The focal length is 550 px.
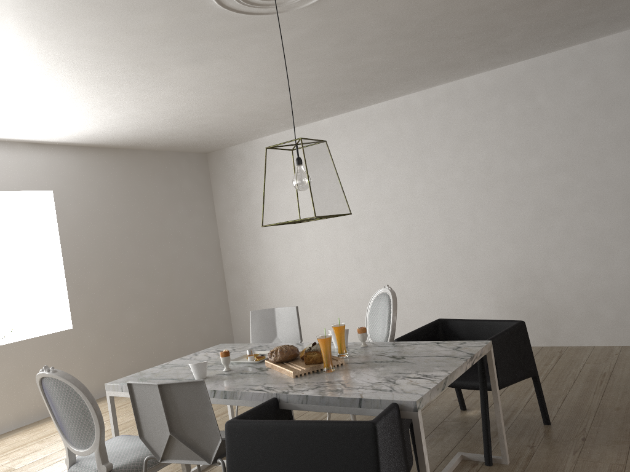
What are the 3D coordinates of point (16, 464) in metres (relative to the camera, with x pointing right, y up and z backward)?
(-1.95, -1.49, -3.56)

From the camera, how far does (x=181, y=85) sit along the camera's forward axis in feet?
12.6

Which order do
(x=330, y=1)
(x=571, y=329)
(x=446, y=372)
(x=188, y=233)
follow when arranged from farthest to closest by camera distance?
(x=188, y=233) > (x=571, y=329) > (x=330, y=1) > (x=446, y=372)

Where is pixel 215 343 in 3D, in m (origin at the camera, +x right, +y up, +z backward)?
(-1.16, -1.25, -6.32)

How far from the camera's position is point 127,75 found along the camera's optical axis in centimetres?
345

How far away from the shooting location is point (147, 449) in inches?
92.4

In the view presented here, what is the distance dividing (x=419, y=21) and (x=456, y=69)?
4.31 ft

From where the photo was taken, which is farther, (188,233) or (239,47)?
(188,233)

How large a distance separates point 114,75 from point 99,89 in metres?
0.29

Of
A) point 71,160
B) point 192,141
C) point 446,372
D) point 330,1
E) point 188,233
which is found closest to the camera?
point 446,372

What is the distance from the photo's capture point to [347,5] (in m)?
2.88

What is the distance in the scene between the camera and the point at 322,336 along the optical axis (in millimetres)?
2448

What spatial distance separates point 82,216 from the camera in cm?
514

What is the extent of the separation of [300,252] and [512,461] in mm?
3620

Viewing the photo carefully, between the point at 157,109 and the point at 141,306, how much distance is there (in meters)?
2.18

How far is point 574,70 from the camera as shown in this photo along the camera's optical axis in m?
4.28

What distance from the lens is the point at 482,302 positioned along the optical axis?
4.84 m

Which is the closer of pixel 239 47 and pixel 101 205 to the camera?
pixel 239 47

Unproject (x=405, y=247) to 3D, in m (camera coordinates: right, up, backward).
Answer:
(0.87, -0.11, -5.21)

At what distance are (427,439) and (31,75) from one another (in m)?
3.09

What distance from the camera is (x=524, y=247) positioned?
4598mm

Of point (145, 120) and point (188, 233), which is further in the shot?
point (188, 233)

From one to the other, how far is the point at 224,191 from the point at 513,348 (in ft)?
14.4
